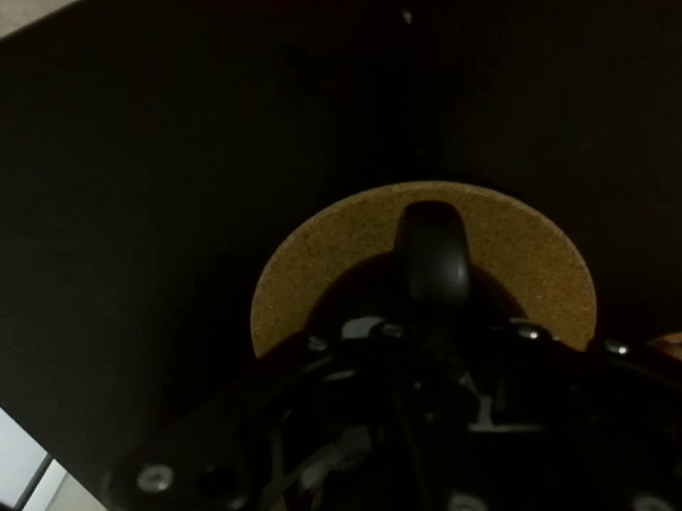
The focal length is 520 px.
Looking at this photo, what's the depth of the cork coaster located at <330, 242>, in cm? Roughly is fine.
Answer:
21 centimeters.
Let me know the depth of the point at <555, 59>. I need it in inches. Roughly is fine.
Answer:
8 inches.
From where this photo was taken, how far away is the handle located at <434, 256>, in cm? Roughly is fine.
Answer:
15 centimeters.
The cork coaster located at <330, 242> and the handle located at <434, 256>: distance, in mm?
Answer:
68 millimeters.
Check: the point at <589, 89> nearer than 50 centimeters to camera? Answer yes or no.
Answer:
Yes.
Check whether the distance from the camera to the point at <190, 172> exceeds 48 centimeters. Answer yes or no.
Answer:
No.
